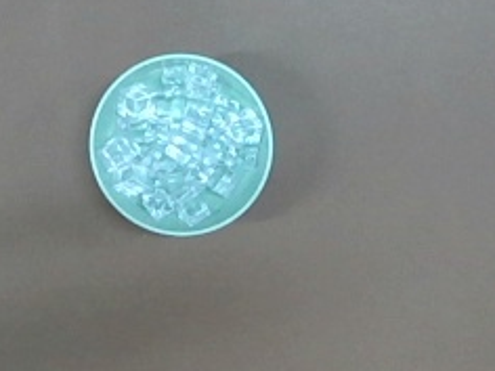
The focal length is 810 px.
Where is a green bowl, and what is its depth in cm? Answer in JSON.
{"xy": [181, 131], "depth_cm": 61.4}
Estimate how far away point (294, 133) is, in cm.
64.5
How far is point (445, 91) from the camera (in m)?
0.641
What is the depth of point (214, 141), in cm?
61.5
